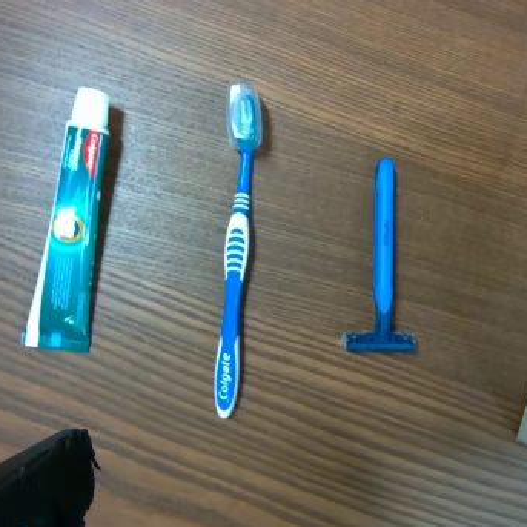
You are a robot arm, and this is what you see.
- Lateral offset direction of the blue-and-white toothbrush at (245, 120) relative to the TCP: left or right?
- left
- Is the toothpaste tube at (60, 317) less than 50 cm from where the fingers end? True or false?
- true
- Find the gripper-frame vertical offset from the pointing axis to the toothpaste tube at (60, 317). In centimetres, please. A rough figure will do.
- down: 7 cm
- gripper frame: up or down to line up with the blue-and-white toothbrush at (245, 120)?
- up
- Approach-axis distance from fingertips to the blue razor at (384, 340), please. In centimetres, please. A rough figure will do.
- 17 cm
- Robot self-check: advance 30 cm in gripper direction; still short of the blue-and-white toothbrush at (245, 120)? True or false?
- false
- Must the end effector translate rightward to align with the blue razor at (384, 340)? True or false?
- true
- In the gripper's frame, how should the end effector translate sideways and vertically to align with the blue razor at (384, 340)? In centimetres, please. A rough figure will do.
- right: 3 cm, down: 9 cm
